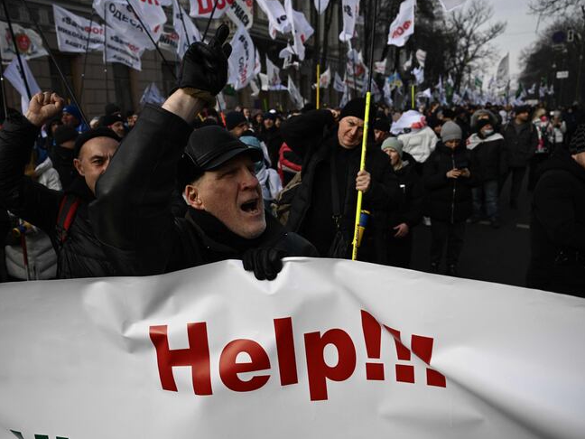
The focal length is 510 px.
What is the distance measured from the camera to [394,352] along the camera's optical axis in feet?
4.40

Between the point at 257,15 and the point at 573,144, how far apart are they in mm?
29636

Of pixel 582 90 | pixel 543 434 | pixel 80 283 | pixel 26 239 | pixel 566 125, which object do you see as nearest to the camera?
pixel 543 434

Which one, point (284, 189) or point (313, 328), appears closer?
point (313, 328)

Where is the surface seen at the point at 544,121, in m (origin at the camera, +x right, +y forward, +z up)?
(5.83, 11.99, 2.27)

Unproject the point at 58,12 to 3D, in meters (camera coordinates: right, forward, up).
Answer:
(-3.66, 7.80, 3.23)

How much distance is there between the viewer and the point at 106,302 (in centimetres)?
142

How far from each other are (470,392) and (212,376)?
67 centimetres

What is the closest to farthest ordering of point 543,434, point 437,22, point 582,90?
point 543,434 < point 582,90 < point 437,22

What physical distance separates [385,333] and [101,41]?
9.34 m

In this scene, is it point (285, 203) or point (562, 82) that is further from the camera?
point (562, 82)

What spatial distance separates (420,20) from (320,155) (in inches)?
1674

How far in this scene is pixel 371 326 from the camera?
1.37m

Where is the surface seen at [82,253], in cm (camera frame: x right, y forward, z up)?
(-91, 215, -15)

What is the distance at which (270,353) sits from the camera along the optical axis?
1370 mm

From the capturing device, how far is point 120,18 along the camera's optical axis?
24.9 feet

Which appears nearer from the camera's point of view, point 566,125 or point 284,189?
point 284,189

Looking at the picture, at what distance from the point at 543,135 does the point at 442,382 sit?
11.3m

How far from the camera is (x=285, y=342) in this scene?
1378 mm

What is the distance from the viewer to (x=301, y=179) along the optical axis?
12.8ft

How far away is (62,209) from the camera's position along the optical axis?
2.31 m

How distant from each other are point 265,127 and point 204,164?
8.56 meters

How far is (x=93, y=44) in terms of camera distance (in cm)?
984
